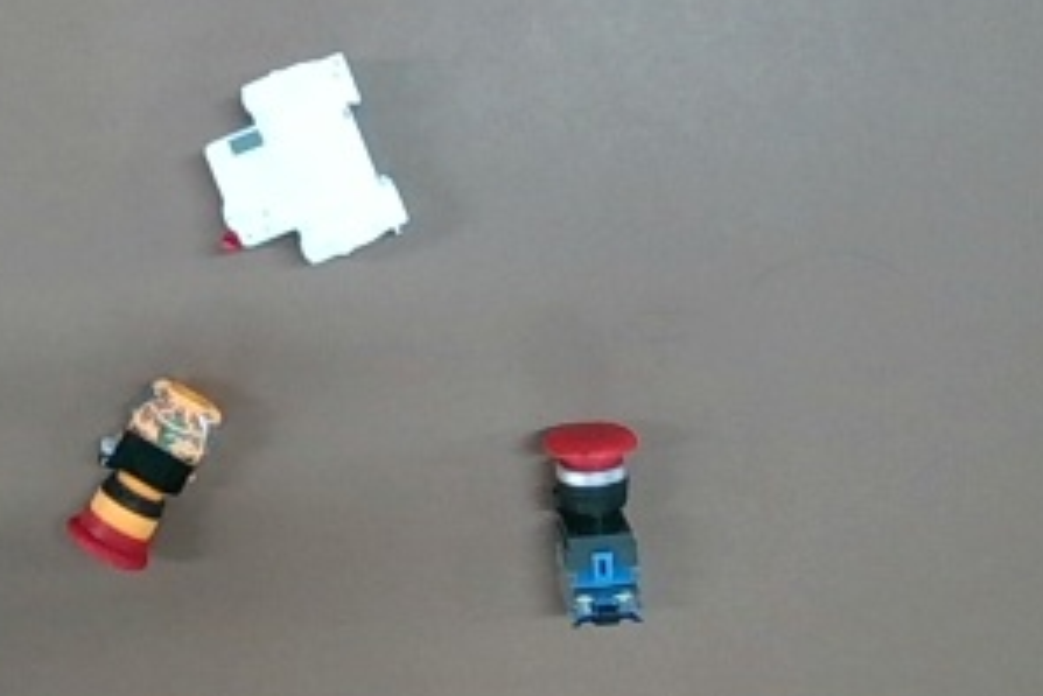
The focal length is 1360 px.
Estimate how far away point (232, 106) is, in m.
0.577
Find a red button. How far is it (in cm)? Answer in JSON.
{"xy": [593, 445], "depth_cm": 54.5}
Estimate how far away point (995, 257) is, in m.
0.570
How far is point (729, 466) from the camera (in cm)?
57.9
